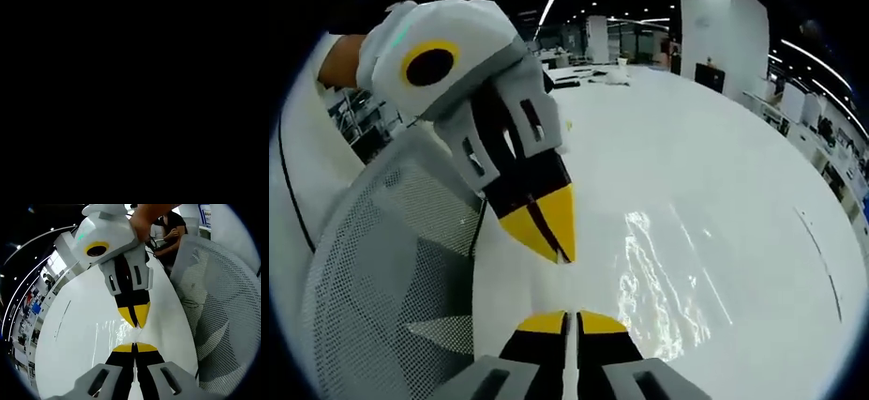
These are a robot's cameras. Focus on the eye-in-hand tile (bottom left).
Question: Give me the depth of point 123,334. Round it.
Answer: Approx. 8 inches.

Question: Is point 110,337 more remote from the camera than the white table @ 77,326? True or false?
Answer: False.

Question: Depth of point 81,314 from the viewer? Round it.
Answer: Approx. 13 inches.

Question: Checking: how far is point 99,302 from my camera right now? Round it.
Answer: Approx. 13 inches.

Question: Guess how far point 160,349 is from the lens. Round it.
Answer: Approx. 6 inches.

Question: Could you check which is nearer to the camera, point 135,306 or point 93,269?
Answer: Point 135,306.

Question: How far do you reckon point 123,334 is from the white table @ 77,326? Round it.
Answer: Approx. 8 inches.

